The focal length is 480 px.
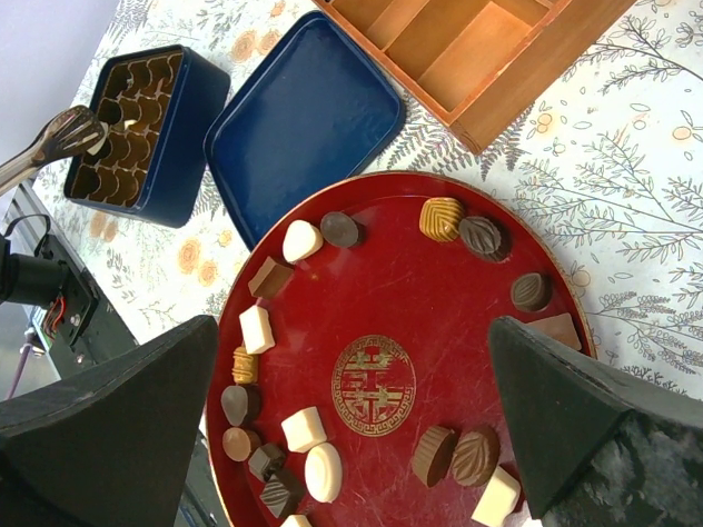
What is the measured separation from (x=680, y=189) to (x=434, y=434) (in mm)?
195

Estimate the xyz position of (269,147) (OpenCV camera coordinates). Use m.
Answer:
(-0.079, -0.112, 0.466)

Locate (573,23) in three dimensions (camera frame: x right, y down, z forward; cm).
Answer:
(13.2, -14.3, 28.5)

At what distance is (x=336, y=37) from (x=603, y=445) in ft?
1.44

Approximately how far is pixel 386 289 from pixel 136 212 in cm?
28.4

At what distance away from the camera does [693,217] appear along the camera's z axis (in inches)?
9.97

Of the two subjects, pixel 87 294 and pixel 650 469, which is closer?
pixel 650 469

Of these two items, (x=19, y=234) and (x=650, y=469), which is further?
(x=19, y=234)

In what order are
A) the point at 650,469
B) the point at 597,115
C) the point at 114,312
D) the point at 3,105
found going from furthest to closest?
the point at 3,105, the point at 114,312, the point at 597,115, the point at 650,469

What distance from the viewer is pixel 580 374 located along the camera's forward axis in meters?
0.09

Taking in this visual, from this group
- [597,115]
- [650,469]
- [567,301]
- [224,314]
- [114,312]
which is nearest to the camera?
[650,469]

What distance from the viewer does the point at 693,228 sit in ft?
0.83

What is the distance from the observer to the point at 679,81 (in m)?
0.27

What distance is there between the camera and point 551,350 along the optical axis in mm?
108

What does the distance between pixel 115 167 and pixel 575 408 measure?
1.822 feet

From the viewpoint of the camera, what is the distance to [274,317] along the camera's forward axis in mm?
409

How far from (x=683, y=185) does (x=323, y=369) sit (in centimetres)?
26.1

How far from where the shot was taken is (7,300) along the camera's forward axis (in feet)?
1.92

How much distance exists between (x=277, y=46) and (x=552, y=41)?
28.5 centimetres

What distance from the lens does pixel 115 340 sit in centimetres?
54.7

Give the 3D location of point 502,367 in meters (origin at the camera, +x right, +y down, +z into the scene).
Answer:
(0.043, 0.030, 0.137)

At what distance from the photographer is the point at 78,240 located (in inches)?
25.83
